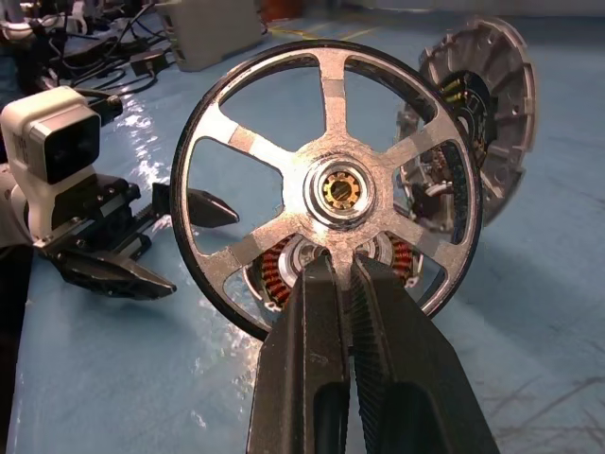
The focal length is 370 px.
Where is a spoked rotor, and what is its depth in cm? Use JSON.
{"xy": [338, 210], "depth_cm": 9.8}
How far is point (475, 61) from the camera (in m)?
0.149
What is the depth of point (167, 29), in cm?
66.8
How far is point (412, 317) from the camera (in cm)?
7.2
